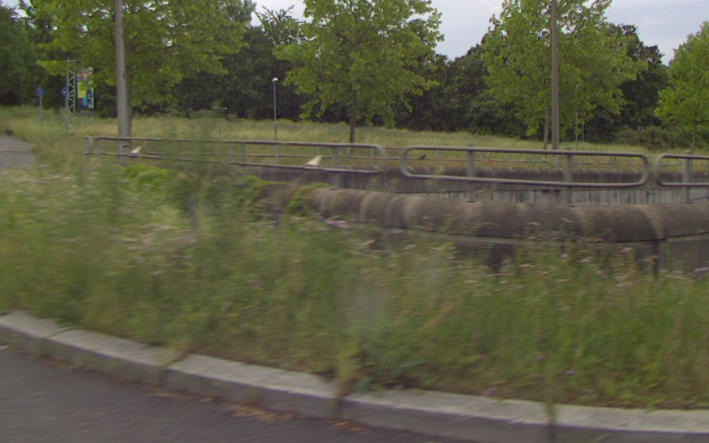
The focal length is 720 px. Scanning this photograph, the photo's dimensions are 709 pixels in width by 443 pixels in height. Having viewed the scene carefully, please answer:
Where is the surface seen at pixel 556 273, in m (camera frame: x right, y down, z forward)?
(1.36, 0.33, 5.04)

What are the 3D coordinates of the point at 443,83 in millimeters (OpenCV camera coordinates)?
(9779, -14695, 79753)

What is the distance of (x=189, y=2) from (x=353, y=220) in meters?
23.9

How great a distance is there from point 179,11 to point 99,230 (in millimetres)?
26035

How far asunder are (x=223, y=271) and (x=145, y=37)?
79.9ft

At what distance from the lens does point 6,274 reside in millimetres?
5671

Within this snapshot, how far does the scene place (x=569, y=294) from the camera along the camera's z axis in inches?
202

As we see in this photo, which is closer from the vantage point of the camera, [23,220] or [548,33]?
[23,220]

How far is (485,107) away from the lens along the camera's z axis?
6680 centimetres

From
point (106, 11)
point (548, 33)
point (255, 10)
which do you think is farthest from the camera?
point (255, 10)

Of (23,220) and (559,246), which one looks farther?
(23,220)

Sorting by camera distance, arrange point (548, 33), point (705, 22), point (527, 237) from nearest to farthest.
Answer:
point (527, 237)
point (548, 33)
point (705, 22)

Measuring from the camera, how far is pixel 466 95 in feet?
232

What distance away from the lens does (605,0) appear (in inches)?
1682

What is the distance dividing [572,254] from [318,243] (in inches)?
75.4

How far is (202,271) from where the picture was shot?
5.07 meters

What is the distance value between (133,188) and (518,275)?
425cm

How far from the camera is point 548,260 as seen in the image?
519 cm

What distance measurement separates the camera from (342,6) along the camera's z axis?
3556 centimetres

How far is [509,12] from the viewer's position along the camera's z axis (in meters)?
44.4

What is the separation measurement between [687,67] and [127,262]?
184 ft

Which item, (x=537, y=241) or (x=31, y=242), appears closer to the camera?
(x=537, y=241)

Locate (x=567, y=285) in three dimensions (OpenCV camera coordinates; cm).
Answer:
(142, 40, 502)
